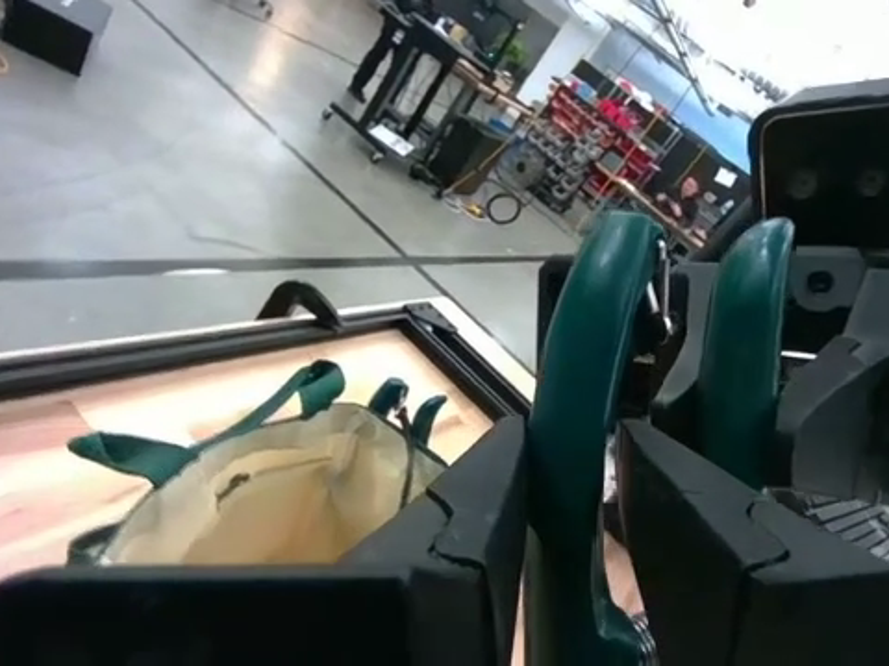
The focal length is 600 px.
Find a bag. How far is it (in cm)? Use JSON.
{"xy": [269, 496], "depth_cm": 32.4}
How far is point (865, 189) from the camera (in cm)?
17.6
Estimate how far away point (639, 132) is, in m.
4.72
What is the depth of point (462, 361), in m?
0.77
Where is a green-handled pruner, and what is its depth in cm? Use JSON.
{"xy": [578, 628], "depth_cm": 10.0}
